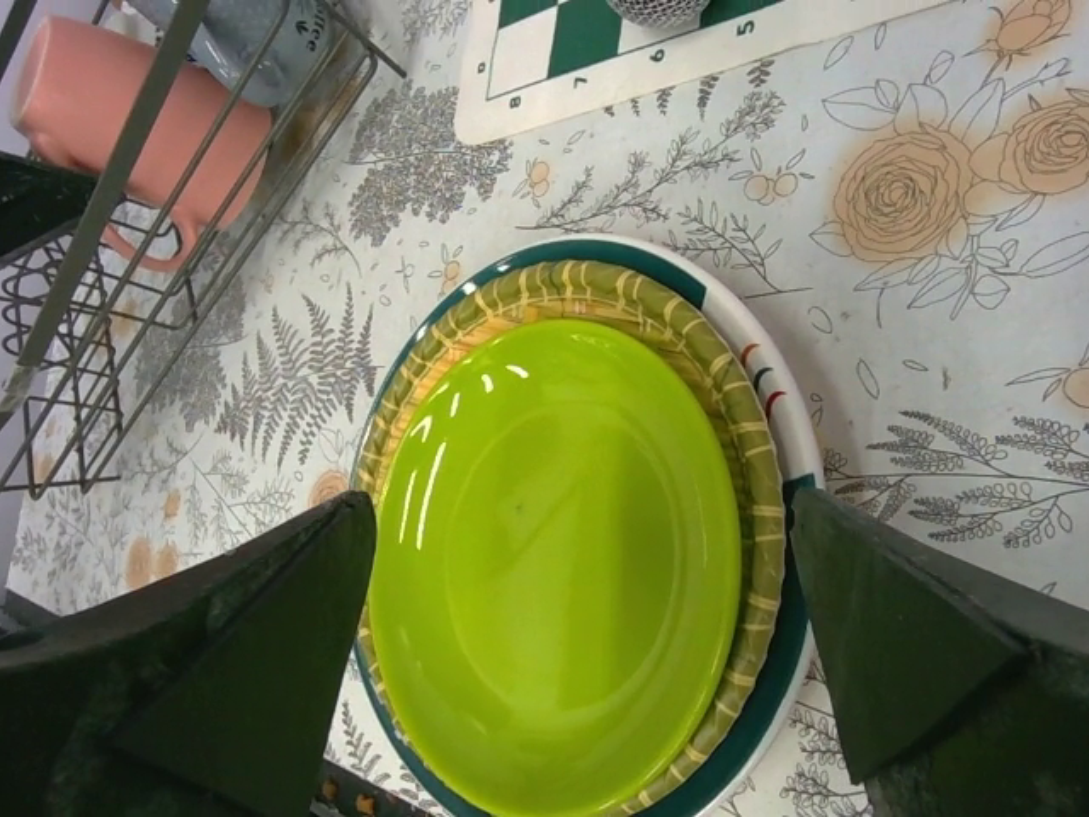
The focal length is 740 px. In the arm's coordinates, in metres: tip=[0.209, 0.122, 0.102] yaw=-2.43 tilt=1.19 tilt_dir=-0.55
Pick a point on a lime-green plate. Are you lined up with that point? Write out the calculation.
Lime-green plate: at (555, 588)
Going straight down, the gripper lands at: (715, 521)
Gap right in the picture ≈ -0.068 m
Gap up in the picture ≈ -0.018 m
Picture right, in the arm's axes = (cos(yaw), sin(yaw)) = (cos(-2.43), sin(-2.43)) = (-0.757, -0.653)
Picture up, in the arm's axes = (-sin(yaw), cos(yaw)) = (0.653, -0.757)
Move = gap right × picture right + gap up × picture up = -0.068 × (-0.757, -0.653) + (-0.018) × (0.653, -0.757) = (0.040, 0.058) m
Goal = tip + move = (0.209, 0.122) + (0.040, 0.058) = (0.249, 0.180) m
Length of the move = √(0.040² + 0.058²) = 0.070 m
Lined up (within 0.02 m)? 0.070 ≥ 0.02, so no
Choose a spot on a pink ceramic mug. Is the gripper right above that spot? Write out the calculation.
Pink ceramic mug: at (84, 68)
Going straight down, the gripper lands at: (715, 521)
Gap right in the picture ≈ -0.272 m
Gap up in the picture ≈ 0.217 m
Picture right, in the arm's axes = (cos(yaw), sin(yaw)) = (cos(-2.43), sin(-2.43)) = (-0.757, -0.653)
Picture up, in the arm's axes = (-sin(yaw), cos(yaw)) = (0.653, -0.757)
Move = gap right × picture right + gap up × picture up = -0.272 × (-0.757, -0.653) + 0.217 × (0.653, -0.757) = (0.348, 0.013) m
Goal = tip + move = (0.209, 0.122) + (0.348, 0.013) = (0.557, 0.135) m
Length of the move = √(0.348² + 0.013²) = 0.348 m
Lined up (within 0.02 m)? 0.348 ≥ 0.02, so no
